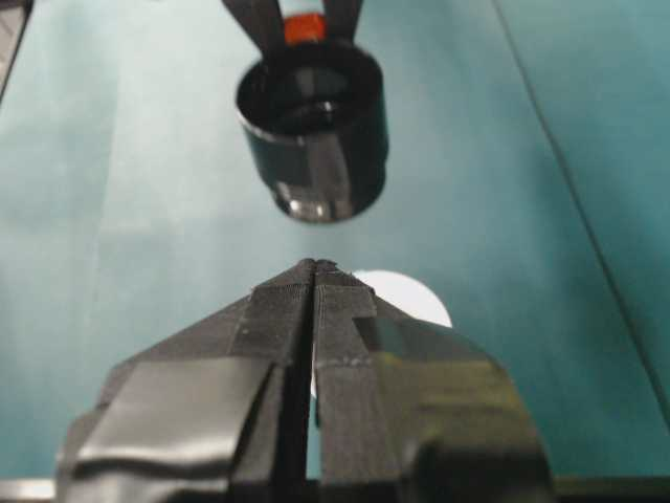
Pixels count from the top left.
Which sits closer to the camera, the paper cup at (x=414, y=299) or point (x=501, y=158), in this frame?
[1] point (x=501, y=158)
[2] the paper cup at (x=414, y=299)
2
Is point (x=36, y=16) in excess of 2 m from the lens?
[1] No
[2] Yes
1
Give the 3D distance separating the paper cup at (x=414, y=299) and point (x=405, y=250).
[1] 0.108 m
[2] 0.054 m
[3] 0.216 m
1
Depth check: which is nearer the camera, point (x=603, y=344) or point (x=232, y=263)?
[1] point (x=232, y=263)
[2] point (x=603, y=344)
2
